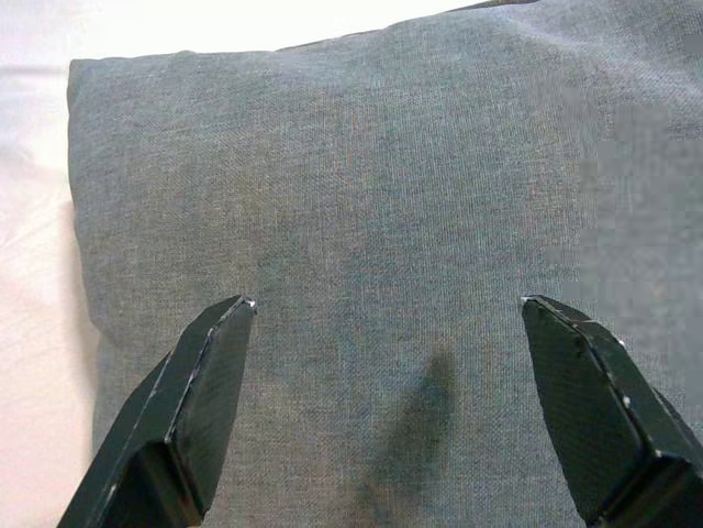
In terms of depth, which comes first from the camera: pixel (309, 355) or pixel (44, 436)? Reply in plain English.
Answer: Of pixel (309, 355) and pixel (44, 436), the shallower in depth is pixel (309, 355).
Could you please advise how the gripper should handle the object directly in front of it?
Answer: Pinch a fold or edge of the soft fabric gently and lift slowly so that it doesn't snag or slip.
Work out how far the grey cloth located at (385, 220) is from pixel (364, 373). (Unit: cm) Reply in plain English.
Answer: From the grey cloth located at (385, 220) to pixel (364, 373) it is 5 cm.
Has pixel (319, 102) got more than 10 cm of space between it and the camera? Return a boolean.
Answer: true
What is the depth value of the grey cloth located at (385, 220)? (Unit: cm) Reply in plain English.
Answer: From where the picture was taken, the grey cloth located at (385, 220) is about 15 cm away.
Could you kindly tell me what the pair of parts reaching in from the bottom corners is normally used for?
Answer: They are normally used for grasping and holding objects.
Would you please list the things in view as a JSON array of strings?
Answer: ["grey-blue fabric item, like a cushion or folded cloth", "pale pinkish-white surface, like a sheet", "two black gripper fingers"]
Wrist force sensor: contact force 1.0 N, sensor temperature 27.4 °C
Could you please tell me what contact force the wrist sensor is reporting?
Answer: 1.0 N
